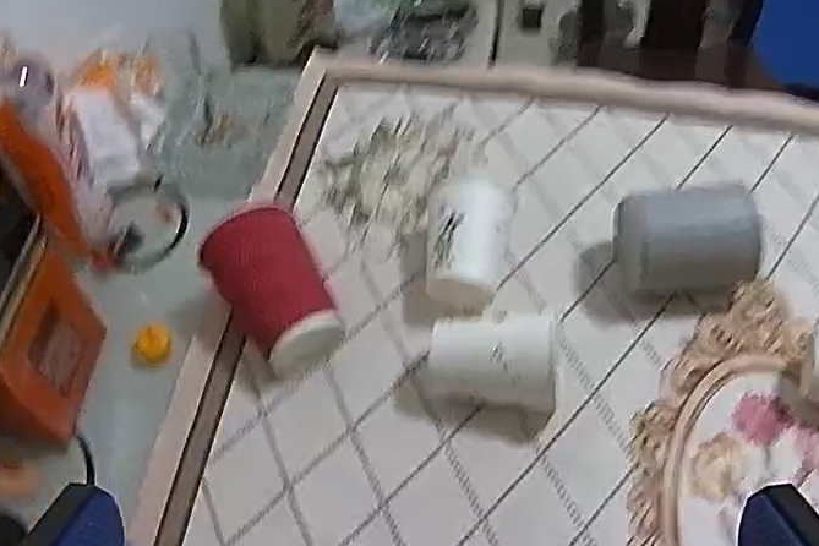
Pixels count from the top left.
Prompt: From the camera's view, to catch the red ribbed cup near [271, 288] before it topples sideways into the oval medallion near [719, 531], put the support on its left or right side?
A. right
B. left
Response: A

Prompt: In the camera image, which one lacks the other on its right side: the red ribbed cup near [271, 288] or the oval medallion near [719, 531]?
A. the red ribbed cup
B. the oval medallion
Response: B

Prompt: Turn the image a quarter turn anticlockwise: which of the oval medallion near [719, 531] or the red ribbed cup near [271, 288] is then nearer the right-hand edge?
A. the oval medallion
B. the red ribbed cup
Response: A

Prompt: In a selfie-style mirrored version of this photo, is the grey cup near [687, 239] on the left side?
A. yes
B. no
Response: A

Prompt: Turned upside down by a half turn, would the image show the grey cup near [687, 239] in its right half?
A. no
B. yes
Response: A

